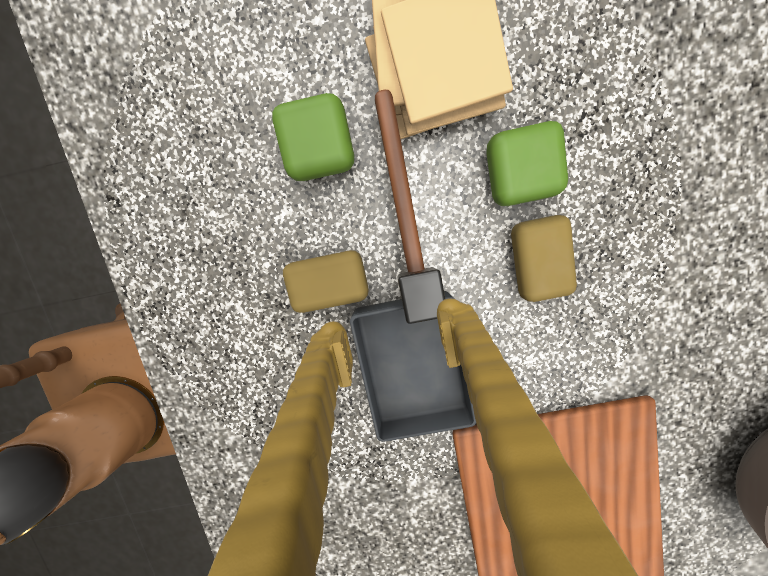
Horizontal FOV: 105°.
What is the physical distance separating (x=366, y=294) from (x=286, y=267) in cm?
11.8

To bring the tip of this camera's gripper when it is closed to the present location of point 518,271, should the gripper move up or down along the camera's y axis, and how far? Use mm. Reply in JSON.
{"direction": "up", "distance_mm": 62}

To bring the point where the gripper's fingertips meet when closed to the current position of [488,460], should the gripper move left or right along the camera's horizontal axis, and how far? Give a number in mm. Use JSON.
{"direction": "right", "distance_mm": 29}

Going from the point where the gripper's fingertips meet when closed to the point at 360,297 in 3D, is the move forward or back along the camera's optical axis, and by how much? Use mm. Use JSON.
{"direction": "forward", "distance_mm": 185}

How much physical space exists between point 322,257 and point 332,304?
67mm

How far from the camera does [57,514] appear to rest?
163.8 centimetres

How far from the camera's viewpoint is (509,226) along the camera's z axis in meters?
0.43

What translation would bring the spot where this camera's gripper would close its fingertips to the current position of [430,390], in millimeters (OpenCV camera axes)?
(67, 126, 243)

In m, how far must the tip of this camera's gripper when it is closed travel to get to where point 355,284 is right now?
0.19

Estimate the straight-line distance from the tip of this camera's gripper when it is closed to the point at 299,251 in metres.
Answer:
0.27

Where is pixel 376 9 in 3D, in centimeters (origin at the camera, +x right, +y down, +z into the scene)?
(-0.9, -33.0, 35.1)

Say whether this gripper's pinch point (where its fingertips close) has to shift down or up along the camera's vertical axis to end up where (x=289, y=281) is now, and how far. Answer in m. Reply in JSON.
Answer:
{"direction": "up", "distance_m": 0.047}

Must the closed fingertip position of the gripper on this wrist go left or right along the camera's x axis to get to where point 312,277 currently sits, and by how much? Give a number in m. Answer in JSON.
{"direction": "left", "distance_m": 0.107}

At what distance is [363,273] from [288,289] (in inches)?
4.24

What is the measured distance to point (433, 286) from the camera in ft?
1.15

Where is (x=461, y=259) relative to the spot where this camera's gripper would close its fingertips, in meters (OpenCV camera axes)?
(0.108, -0.081, 0.210)

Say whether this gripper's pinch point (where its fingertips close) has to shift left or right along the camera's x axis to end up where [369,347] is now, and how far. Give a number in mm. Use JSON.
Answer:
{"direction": "left", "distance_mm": 31}

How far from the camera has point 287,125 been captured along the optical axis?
37.0 cm

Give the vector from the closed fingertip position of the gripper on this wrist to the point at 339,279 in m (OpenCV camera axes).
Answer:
(-0.069, -0.050, 0.178)

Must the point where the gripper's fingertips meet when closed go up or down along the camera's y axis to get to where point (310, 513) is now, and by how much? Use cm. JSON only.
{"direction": "down", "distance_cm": 2.9}
